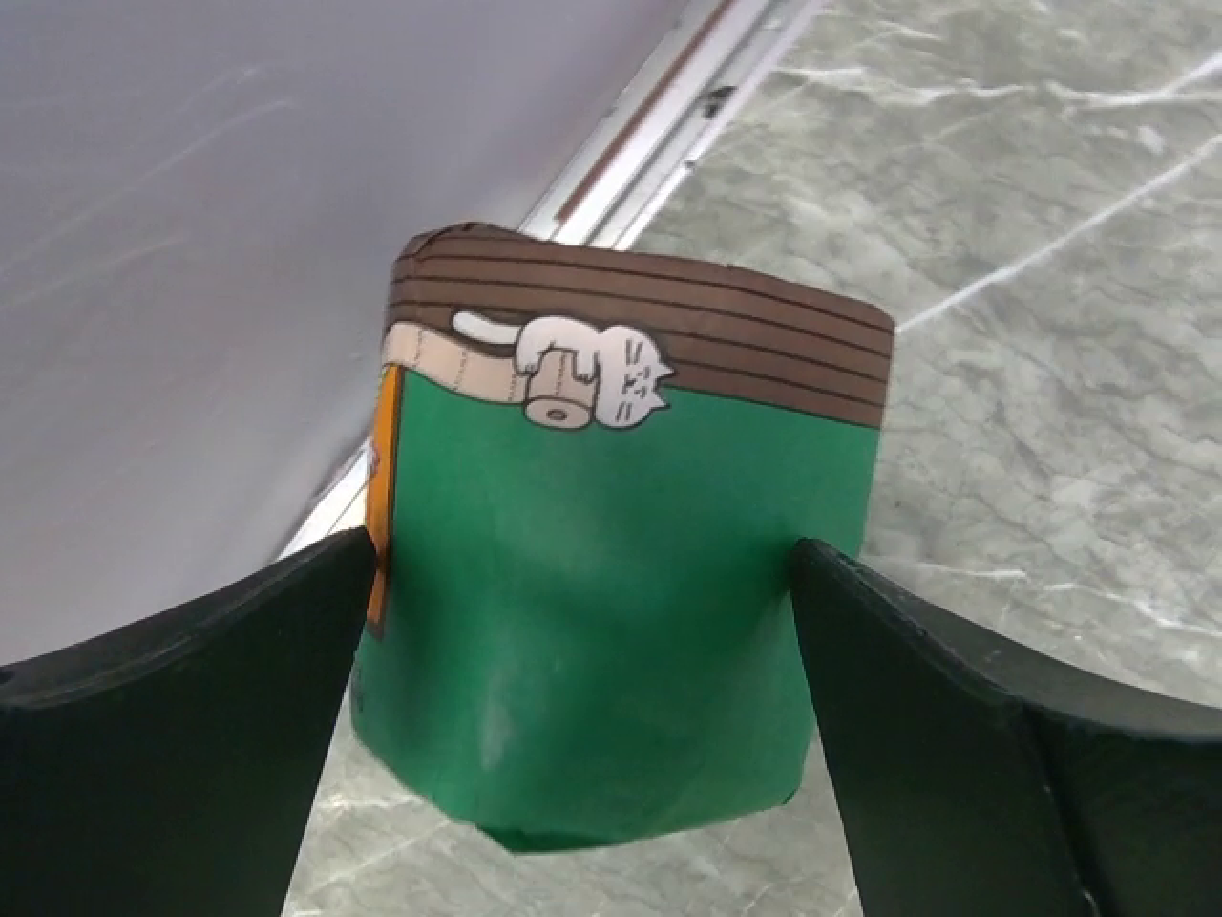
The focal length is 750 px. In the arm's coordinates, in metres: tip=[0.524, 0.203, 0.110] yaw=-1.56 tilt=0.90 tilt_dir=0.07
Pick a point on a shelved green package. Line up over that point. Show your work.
Shelved green package: at (613, 430)
Going straight down, the gripper lands at: (578, 552)
Error right in the picture ≈ 0.009 m
Error up in the picture ≈ 0.023 m
Picture right, in the arm's axes = (cos(yaw), sin(yaw)) = (cos(-1.56), sin(-1.56)) = (0.011, -1.000)
Picture up, in the arm's axes = (-sin(yaw), cos(yaw)) = (1.000, 0.011)
Move = error right * picture right + error up * picture up = 0.009 * (0.011, -1.000) + 0.023 * (1.000, 0.011) = (0.023, -0.009) m
New position = tip + move = (0.524, 0.203) + (0.023, -0.009) = (0.547, 0.194) m
Length of the move = sqrt(0.023^2 + (-0.009)^2) = 0.025 m
Lined up before the move (within 0.02 m)? 0.025 >= 0.02, so no
